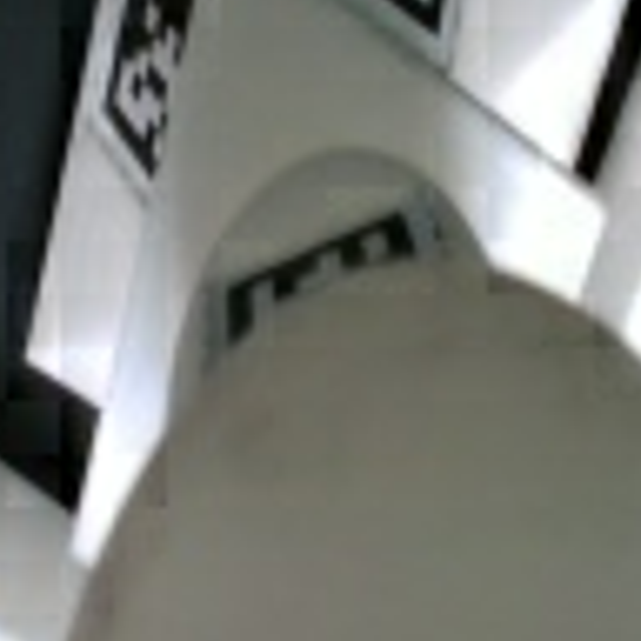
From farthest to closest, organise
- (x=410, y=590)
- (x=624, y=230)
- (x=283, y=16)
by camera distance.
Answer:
(x=624, y=230) → (x=283, y=16) → (x=410, y=590)

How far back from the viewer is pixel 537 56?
0.183 m

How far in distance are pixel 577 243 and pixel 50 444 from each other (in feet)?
0.391

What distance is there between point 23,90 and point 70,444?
0.042m

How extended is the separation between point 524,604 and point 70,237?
0.468 feet

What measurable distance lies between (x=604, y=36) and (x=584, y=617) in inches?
5.23

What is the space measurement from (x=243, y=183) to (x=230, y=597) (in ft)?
0.235

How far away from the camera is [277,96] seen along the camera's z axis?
5.13 inches

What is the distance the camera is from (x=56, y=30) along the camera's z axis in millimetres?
195

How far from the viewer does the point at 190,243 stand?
135 millimetres

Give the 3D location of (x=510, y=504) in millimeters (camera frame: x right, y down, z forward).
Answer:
(12, 6, 65)

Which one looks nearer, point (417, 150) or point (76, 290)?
point (417, 150)

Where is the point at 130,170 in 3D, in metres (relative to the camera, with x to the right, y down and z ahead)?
(-0.033, -0.015, 0.185)

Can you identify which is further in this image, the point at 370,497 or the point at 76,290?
the point at 76,290

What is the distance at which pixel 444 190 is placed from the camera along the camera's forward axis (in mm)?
131

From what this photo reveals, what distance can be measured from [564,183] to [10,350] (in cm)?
12.0

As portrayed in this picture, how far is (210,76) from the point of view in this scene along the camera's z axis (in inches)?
5.13

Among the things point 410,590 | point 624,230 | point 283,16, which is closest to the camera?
point 410,590

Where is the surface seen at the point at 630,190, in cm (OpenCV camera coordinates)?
(5.5, -1.3, 18.6)

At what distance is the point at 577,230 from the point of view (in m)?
0.135

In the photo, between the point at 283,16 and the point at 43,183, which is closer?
the point at 283,16

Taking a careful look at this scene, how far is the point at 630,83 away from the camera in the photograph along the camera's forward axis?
0.198m

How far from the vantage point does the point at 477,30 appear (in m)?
0.180
